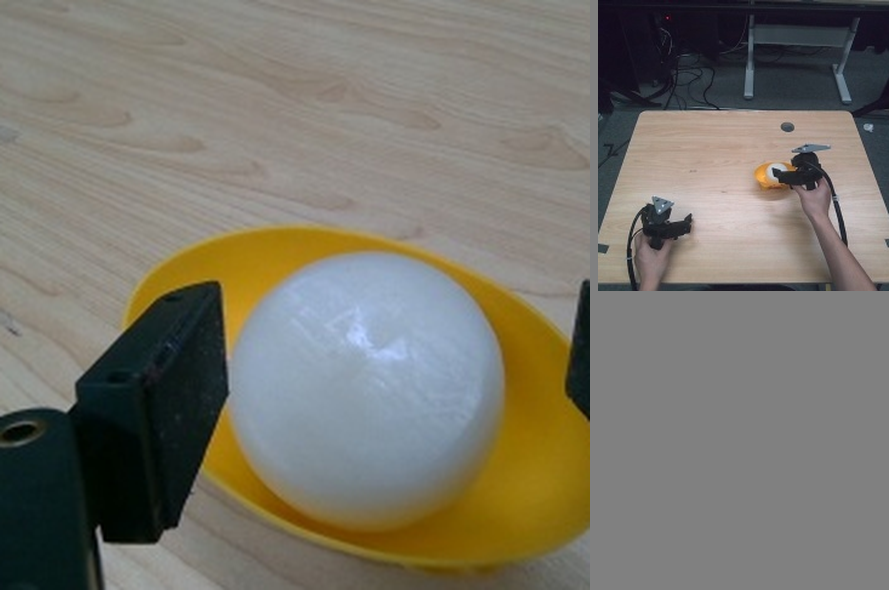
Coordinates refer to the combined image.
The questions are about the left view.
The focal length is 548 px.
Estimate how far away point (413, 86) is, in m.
0.268
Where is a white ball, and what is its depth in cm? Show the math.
Location: (367, 385)
Edge pixels: (366, 255), (366, 525)
Size in pixels = 525 − 255 = 270 px
True size ≈ 6.4 cm
Distance from the camera = focal length × true size ÷ size in pixels = 548 × 6.4 ÷ 270 = 13.0 cm
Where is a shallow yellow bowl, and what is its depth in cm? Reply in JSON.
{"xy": [553, 478], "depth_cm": 12.4}
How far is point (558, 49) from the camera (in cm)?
26.9
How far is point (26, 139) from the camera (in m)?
0.281
